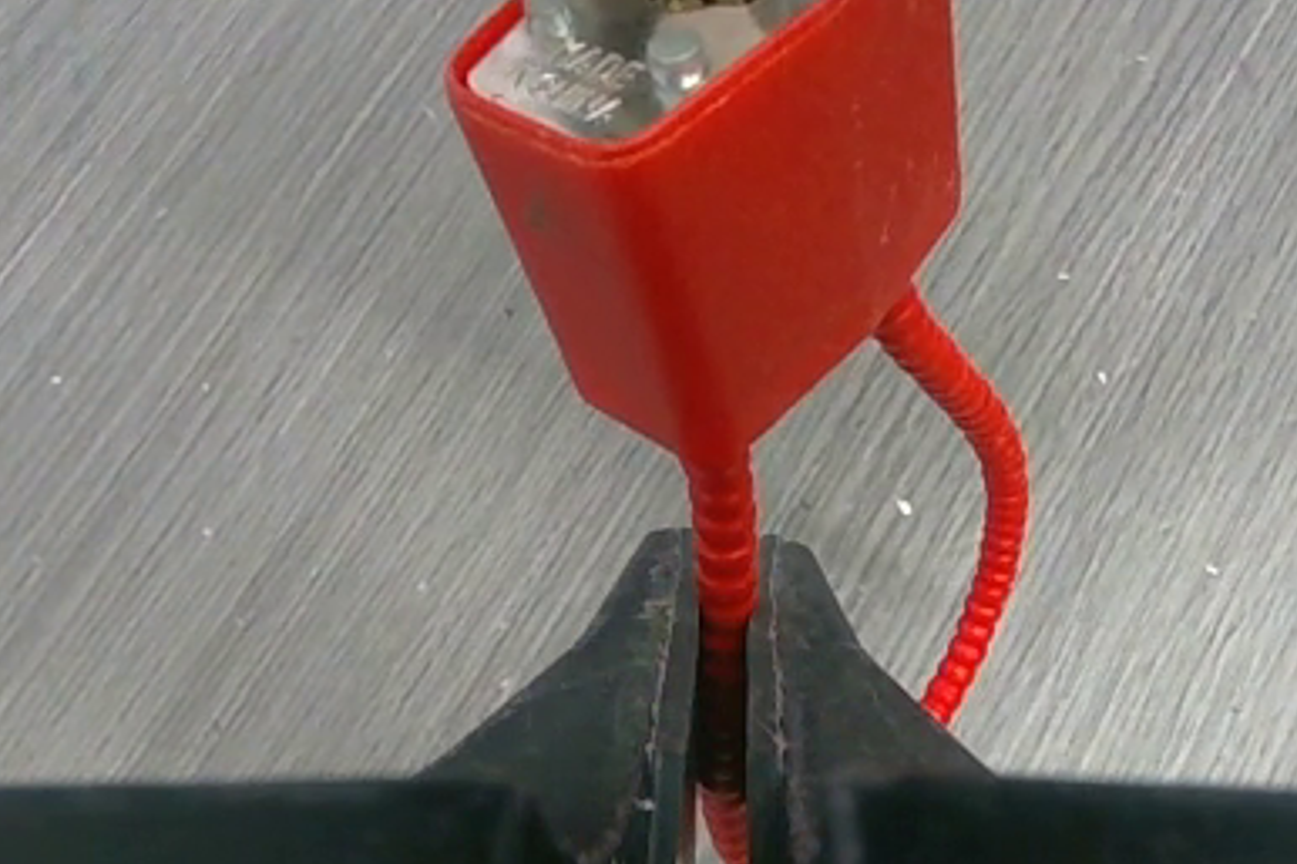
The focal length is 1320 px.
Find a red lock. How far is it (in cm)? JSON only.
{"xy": [720, 179], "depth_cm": 7.6}
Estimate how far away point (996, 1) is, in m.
0.30
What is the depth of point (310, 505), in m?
0.28
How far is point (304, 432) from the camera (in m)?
0.28
